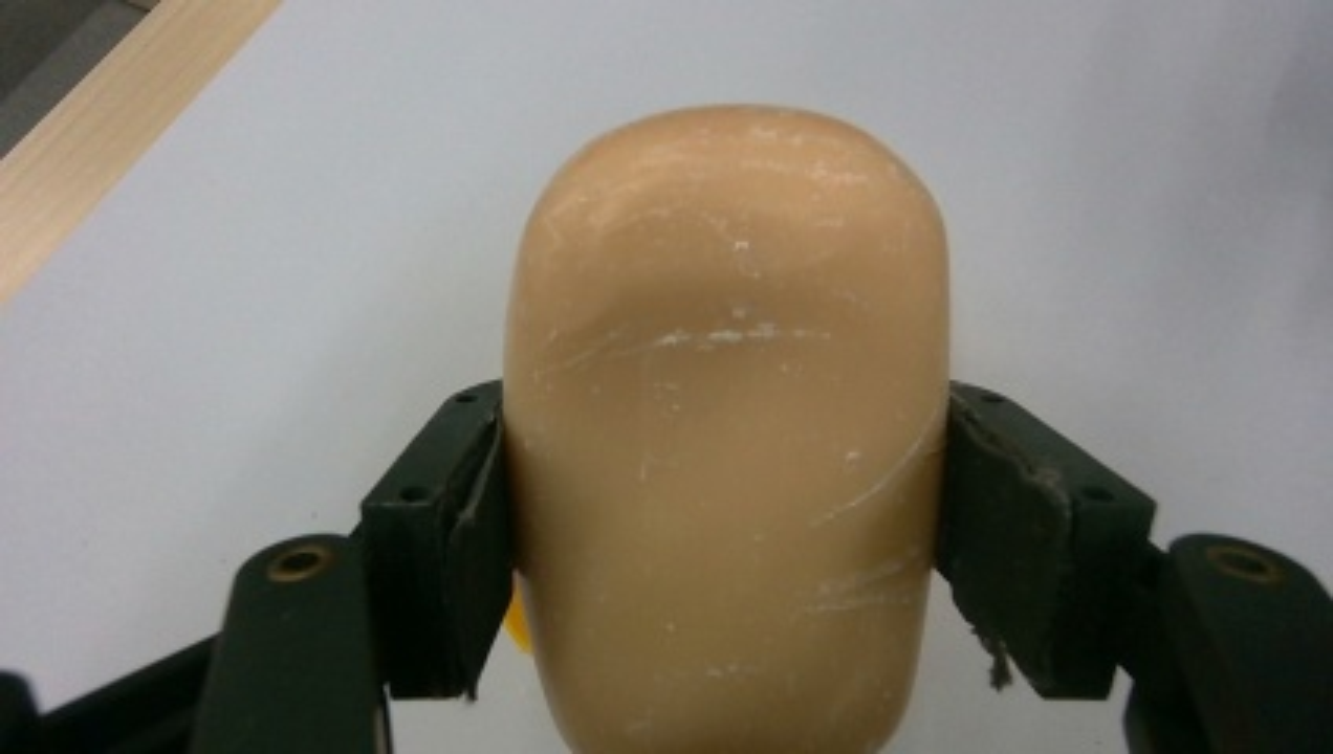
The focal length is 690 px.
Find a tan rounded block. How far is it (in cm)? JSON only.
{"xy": [727, 337], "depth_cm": 7.5}
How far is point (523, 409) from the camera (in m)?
0.083
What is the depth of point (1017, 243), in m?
0.218
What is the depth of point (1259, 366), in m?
0.196
